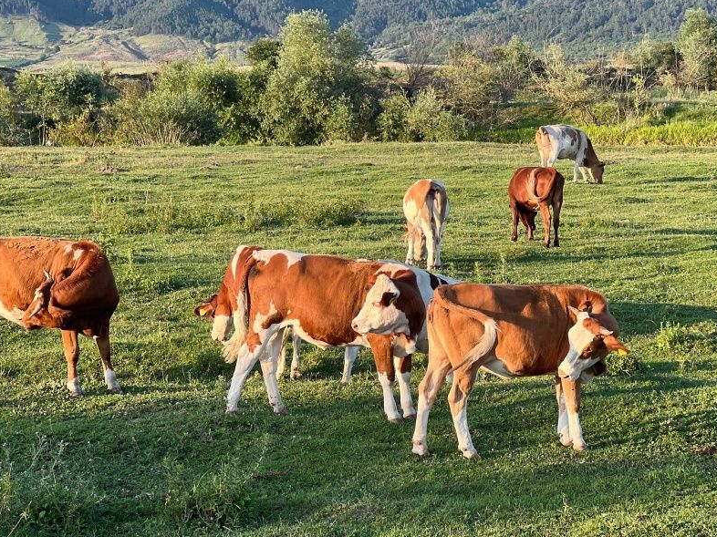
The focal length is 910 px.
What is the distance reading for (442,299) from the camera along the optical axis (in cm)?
928

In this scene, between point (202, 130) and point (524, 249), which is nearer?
point (524, 249)

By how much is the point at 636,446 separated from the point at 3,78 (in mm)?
64528

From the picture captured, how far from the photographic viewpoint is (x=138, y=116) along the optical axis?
46.4 meters

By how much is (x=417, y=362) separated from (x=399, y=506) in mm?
4725

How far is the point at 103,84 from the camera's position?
5829 centimetres

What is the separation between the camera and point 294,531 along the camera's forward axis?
292 inches

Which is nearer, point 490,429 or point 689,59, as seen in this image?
point 490,429

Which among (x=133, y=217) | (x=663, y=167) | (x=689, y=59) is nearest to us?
(x=133, y=217)

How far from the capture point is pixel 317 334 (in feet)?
34.4

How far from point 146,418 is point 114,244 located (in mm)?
10410

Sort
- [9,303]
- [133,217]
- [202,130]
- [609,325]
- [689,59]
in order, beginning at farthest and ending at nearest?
[689,59], [202,130], [133,217], [9,303], [609,325]

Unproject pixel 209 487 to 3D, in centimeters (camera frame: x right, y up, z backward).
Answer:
(-134, -197, -813)

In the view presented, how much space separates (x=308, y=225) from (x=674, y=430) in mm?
13395

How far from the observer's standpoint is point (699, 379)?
1103 centimetres

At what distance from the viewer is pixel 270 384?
10681 millimetres

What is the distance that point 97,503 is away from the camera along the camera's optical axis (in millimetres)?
8055

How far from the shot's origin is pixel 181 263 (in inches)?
701

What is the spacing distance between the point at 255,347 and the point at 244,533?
342cm

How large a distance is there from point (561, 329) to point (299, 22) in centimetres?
5063

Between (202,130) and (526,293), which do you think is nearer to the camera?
(526,293)

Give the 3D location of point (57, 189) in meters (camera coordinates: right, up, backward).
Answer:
(-8.50, 2.23, -25.79)

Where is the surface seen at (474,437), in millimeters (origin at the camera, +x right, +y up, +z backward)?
(1252, -1816, -9697)
